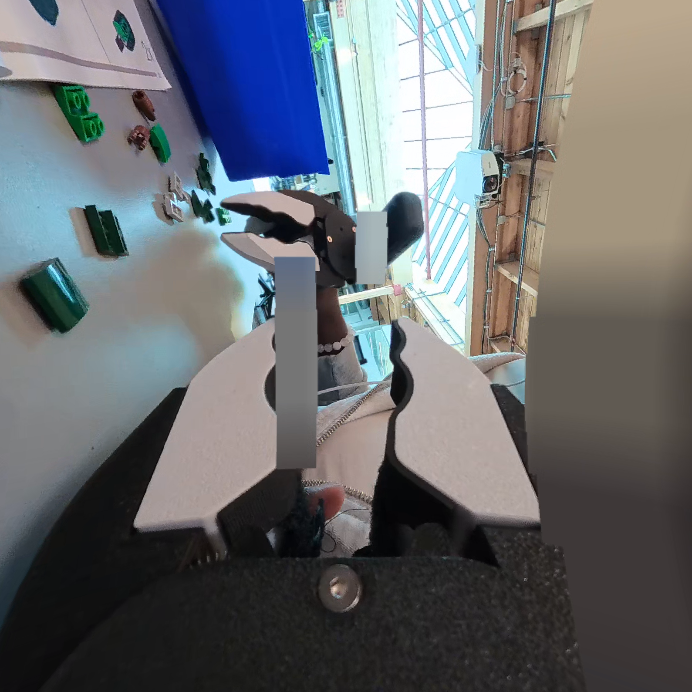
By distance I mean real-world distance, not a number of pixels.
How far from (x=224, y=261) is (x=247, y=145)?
0.391 ft

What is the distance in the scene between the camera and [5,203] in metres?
0.089

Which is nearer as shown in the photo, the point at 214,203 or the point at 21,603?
the point at 21,603

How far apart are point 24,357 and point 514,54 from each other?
4873 millimetres

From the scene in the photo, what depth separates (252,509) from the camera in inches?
2.66

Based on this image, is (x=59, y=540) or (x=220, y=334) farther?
(x=220, y=334)

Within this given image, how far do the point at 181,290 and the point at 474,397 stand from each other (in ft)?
0.544

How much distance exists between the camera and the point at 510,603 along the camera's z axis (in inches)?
1.90

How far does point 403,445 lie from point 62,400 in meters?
0.090

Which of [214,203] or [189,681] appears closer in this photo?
[189,681]

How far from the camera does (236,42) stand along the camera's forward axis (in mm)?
274

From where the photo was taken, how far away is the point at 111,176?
0.476 feet

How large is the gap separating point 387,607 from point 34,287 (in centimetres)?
10.6

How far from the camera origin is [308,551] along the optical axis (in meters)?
0.187

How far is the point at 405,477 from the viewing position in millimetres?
70

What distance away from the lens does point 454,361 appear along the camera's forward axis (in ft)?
0.334

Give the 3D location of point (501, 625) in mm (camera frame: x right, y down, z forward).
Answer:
(20, 37, 46)

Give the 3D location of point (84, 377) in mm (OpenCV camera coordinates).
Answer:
(-78, 9, 102)

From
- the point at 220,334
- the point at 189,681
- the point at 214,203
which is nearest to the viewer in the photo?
the point at 189,681

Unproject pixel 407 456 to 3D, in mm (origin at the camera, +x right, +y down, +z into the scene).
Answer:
(13, 23, 74)

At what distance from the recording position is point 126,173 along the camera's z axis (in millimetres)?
158

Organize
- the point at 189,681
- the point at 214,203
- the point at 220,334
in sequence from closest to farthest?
1. the point at 189,681
2. the point at 220,334
3. the point at 214,203

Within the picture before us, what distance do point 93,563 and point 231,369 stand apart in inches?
2.05
